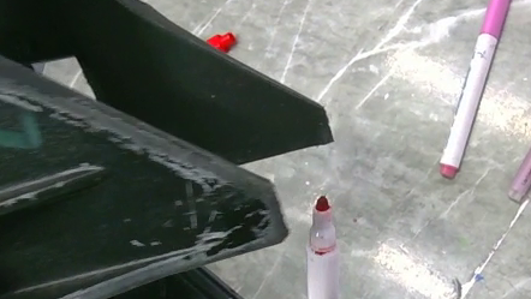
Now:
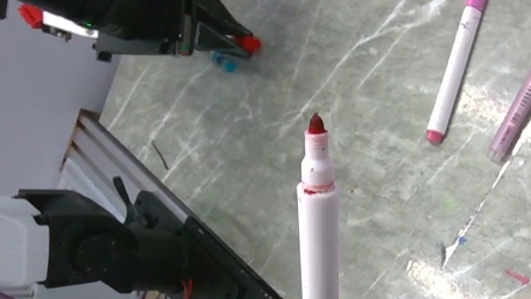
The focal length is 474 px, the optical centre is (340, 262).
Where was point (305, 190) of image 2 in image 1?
moved
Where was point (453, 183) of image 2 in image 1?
[468, 218]
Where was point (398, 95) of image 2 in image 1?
[404, 120]
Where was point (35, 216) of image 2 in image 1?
moved
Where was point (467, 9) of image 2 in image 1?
[484, 36]
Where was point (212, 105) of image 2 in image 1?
hidden
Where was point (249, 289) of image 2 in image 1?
out of view
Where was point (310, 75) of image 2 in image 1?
[299, 88]
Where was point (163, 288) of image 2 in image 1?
out of view
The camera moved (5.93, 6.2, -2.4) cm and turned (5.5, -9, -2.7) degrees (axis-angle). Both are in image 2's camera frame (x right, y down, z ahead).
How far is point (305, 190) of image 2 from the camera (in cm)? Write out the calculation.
Same point in image 1: it moved, so can't triangulate
Depth by eye ≈ 10.0 cm
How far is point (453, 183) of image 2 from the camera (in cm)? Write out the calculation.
Same point in image 1: (468, 218)
Lens distortion: small
Without the rotation = (468, 218) rotated by (-5.5, 9, 2.7) degrees = (552, 271)
Shift in x = 552 - 453 = 99 px
Pixels from centre = 552 - 340 = 212 px
Depth = (focal length · move right - pixels from centre · move ahead) / shift = (474 · 5.93 - 212 · (-2.4)) / 99 = (2810.82 - (-508.8)) / 99 = 3319.62 / 99 = 33.5 cm
